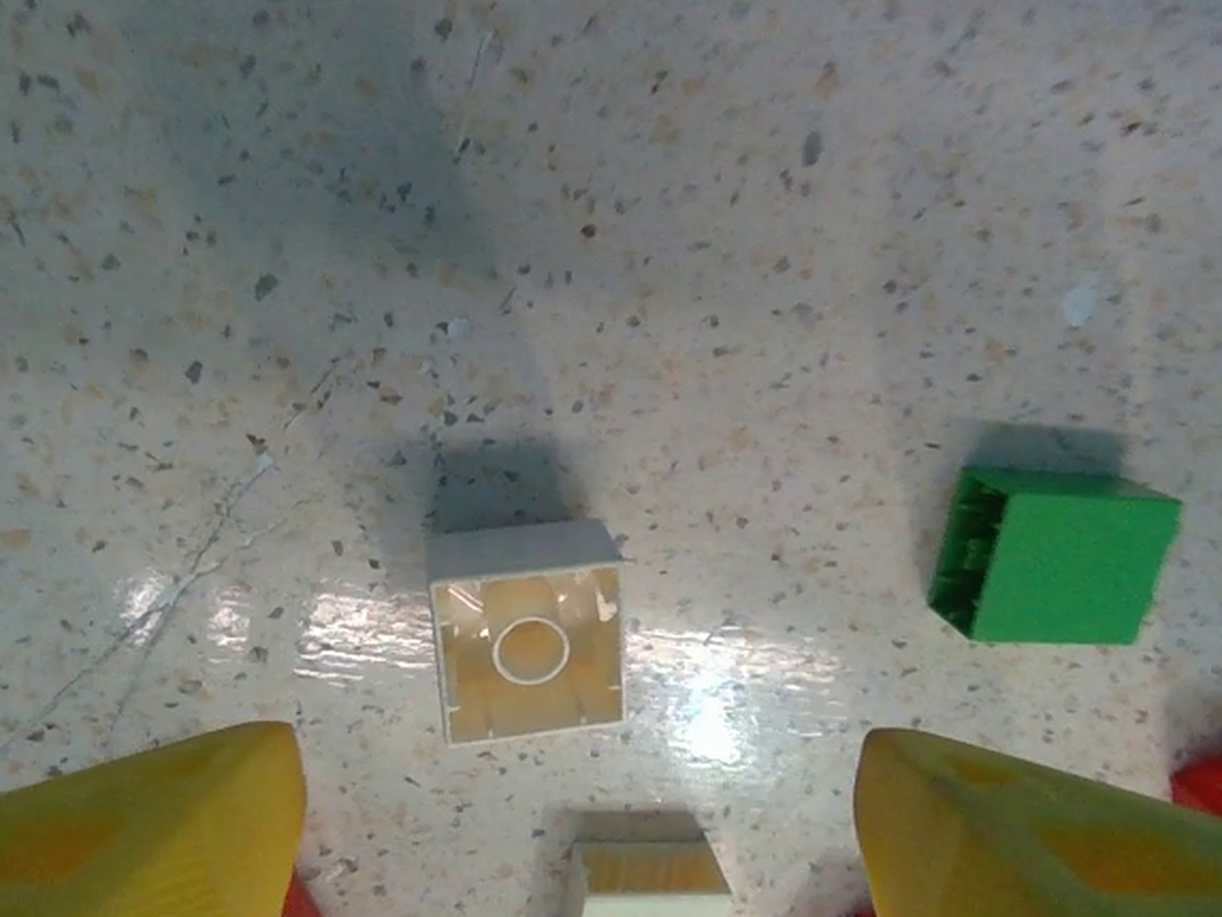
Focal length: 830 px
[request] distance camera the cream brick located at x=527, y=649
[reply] ~13.7 cm
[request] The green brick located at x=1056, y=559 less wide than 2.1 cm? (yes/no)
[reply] no
